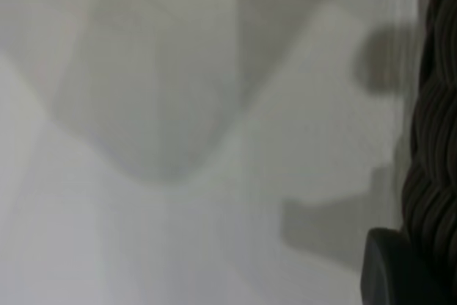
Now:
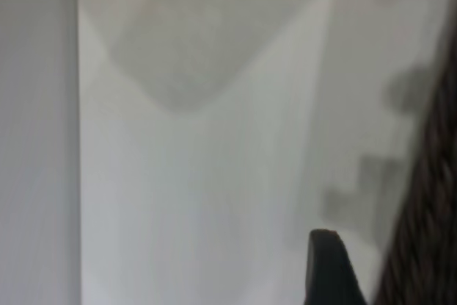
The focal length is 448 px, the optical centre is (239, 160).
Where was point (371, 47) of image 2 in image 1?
out of view
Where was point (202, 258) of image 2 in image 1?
[116, 281]
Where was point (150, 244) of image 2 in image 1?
[51, 267]
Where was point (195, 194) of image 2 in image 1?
[96, 196]
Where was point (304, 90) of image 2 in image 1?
[222, 34]
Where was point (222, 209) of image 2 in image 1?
[134, 213]
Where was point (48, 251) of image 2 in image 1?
out of view
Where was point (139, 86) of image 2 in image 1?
[5, 54]
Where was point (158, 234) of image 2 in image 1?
[57, 253]
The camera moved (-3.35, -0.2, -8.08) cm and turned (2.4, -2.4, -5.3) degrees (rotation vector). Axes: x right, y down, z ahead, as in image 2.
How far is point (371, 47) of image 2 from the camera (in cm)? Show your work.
Same point in image 1: out of view, so can't triangulate
Depth by eye ≈ 24.7 cm
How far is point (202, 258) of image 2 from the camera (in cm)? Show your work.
Same point in image 1: (116, 281)
Lens distortion: small
With the camera's turn undone = (116, 281) rotated by (-2.4, 2.4, 5.3) degrees = (123, 289)
Disparity in x = 123 - 202 = -79 px
Pixels from centre = 123 - 239 = -116 px
Depth = (focal length · move right - pixels from centre · move ahead) / disparity = (448 · (-3.35) - (-116) · (-8.08)) / (-79) = (-1500.8 - 937.28) / (-79) = -2438.08 / (-79) = 30.9 cm
